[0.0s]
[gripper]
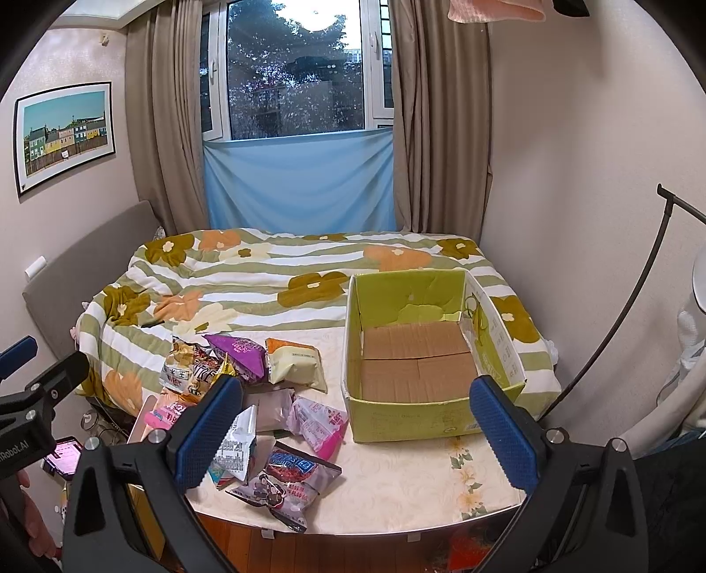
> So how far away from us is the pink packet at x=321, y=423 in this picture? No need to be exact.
36cm
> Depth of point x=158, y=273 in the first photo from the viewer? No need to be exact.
102cm
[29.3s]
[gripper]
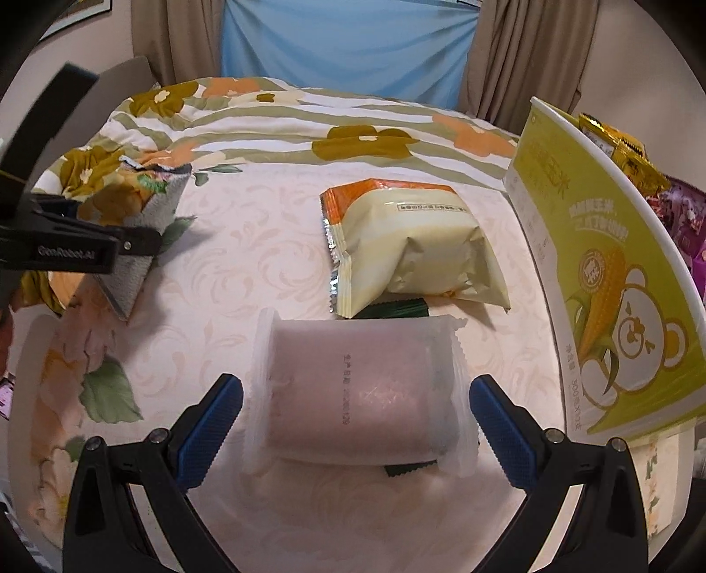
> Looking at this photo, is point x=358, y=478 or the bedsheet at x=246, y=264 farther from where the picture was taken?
The bedsheet at x=246, y=264
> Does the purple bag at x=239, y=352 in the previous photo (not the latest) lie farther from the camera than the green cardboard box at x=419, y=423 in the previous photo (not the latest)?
Yes
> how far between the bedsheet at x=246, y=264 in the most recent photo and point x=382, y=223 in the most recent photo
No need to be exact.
11cm
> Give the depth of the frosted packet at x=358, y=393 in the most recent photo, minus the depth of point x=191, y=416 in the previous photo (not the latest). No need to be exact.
3cm
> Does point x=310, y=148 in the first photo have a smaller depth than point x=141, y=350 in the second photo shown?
No
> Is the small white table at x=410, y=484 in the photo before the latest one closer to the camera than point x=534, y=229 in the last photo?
No
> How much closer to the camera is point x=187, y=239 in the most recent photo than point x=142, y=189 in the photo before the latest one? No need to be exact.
107cm
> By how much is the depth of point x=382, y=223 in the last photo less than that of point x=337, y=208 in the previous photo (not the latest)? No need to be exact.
145cm
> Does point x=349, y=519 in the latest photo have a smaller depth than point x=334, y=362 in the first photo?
Yes
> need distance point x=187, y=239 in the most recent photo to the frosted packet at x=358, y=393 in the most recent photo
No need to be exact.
19cm
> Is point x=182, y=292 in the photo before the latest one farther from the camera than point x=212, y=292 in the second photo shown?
Yes
